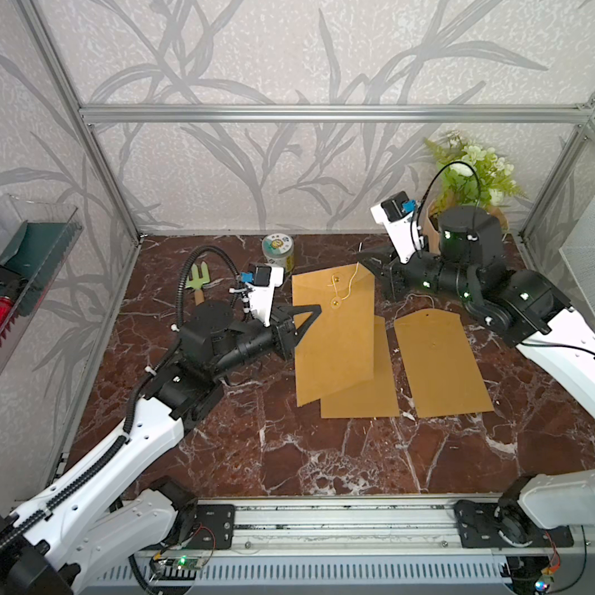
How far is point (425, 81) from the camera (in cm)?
92.5
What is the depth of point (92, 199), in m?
1.059
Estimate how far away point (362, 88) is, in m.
0.938
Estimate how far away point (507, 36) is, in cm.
86.0
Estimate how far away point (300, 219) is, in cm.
123.1
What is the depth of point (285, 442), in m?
0.851
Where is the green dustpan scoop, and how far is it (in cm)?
(20, 277), 67.8 cm
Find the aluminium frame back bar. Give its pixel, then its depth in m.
(544, 113), 0.955 m
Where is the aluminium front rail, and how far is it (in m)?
(290, 528), 0.764 m
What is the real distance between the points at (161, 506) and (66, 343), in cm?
50.2
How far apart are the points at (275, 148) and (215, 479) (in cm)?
77.0
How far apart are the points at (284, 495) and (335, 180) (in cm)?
76.9
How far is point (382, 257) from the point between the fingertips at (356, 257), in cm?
7.6
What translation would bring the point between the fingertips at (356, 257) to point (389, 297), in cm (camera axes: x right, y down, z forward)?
3.8, 6.0, -7.9
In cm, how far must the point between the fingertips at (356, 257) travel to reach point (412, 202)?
15.4
